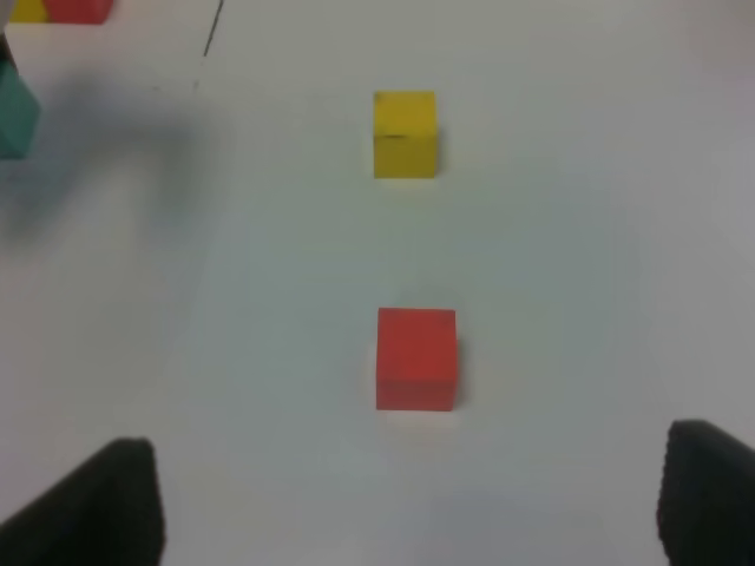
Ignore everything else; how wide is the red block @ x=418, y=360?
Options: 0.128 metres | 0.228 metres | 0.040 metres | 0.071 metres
0.040 metres
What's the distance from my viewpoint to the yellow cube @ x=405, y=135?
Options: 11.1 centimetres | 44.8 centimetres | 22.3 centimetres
44.8 centimetres
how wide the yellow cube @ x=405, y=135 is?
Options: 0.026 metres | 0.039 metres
0.039 metres
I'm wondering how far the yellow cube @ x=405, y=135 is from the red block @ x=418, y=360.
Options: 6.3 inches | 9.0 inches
6.3 inches
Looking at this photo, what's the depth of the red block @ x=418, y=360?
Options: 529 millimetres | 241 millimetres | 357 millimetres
357 millimetres
